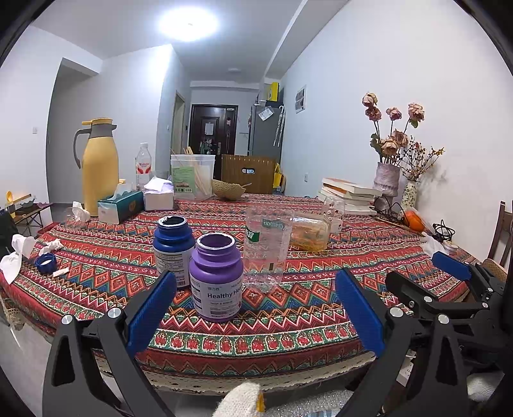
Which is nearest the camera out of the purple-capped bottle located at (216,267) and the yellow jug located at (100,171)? the purple-capped bottle
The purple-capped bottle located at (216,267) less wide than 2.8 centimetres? no
